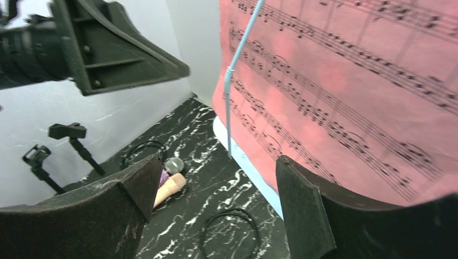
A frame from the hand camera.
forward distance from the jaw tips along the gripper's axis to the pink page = 1.3 centimeters
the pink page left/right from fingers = Right: 7.2 centimeters
